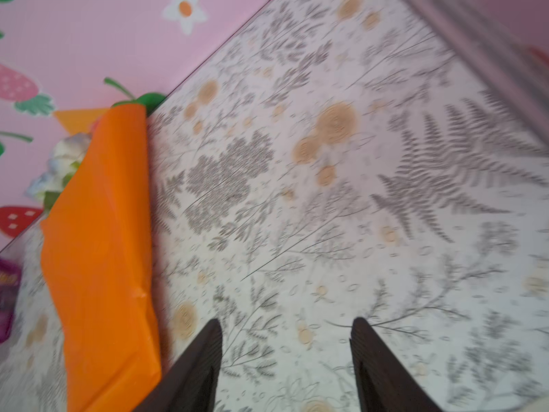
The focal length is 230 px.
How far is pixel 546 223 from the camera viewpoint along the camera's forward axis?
15.2 centimetres

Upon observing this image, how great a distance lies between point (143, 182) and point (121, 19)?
21.8 cm

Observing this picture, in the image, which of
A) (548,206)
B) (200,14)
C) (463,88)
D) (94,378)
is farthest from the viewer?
(200,14)

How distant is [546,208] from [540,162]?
1.26 inches

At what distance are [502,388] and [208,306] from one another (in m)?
0.264

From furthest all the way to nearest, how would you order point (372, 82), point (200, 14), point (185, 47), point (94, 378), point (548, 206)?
point (185, 47)
point (200, 14)
point (94, 378)
point (372, 82)
point (548, 206)

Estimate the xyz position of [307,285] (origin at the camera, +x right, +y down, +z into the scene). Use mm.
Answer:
(33, 72, 227)

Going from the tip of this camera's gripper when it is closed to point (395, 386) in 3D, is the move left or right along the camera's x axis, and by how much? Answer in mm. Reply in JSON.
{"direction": "right", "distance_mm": 28}

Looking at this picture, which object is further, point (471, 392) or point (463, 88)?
point (463, 88)

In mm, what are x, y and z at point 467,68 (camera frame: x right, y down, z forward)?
(173, -116, 195)

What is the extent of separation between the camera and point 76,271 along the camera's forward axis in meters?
0.384

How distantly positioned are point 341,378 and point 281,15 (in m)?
0.409

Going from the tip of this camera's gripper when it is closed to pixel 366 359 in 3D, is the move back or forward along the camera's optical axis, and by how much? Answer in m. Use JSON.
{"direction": "back", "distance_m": 0.018}

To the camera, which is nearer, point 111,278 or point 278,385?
point 278,385

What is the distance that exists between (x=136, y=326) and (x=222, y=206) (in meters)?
0.171

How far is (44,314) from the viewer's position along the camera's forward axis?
1.513 ft

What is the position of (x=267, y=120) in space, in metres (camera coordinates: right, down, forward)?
(-0.008, -0.102, 0.293)

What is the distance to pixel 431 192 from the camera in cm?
19.0

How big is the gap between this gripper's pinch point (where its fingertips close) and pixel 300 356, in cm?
14.8

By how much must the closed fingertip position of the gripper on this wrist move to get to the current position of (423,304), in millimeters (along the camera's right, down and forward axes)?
(114, 24, 83)

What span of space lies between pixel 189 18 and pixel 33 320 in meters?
0.595

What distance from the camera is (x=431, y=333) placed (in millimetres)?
172

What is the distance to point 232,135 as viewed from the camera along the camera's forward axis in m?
0.318

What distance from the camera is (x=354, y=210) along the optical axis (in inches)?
8.60

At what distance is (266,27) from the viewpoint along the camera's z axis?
33.0 cm

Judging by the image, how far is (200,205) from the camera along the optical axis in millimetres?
320

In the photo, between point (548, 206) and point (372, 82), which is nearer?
point (548, 206)
